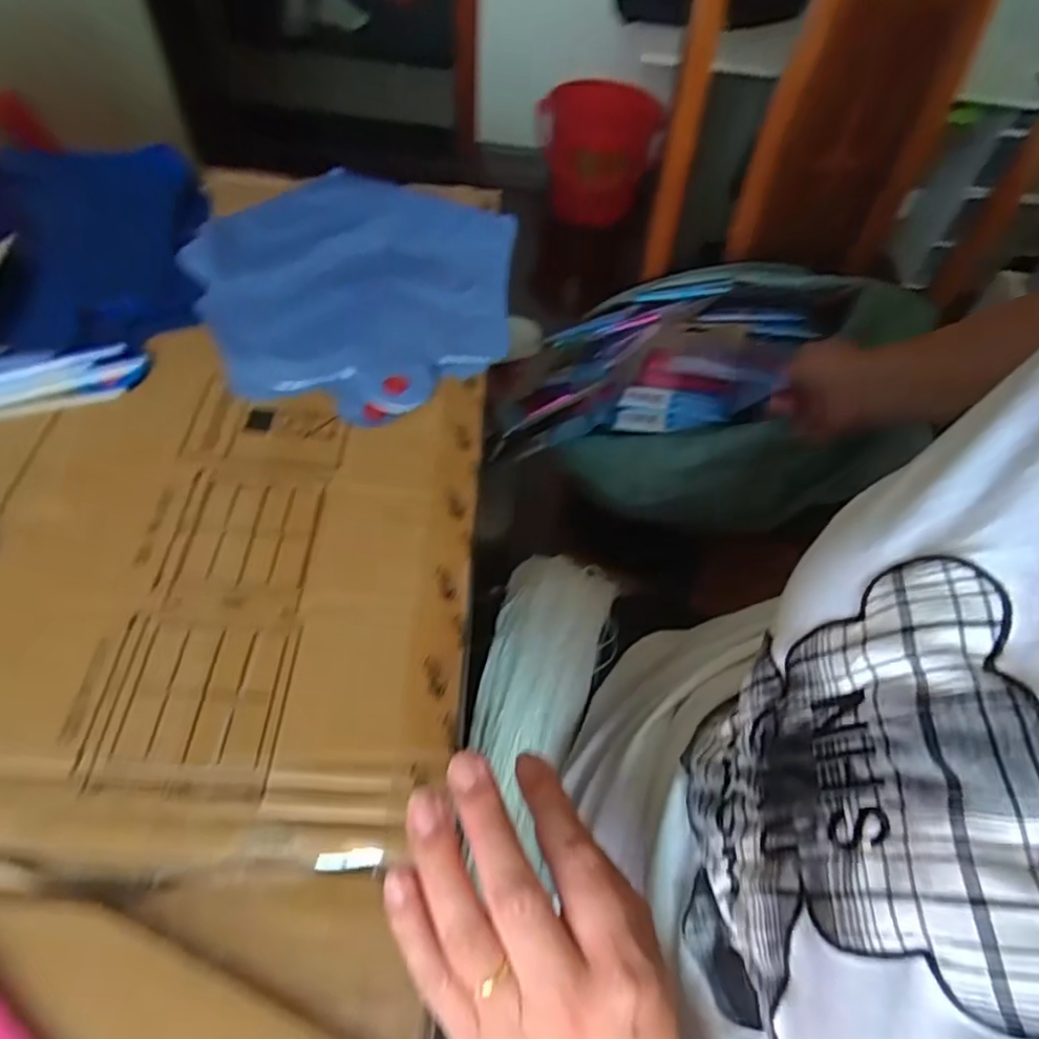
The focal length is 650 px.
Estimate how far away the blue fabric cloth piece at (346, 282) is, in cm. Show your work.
Edge pixels: (178, 263), (511, 263)
Actual span ≈ 23.7 cm
Apparent span = 511 − 178 = 333 px
Depth = focal length × actual span / apparent span = 650 × 23.7 / 333 = 46.3 cm
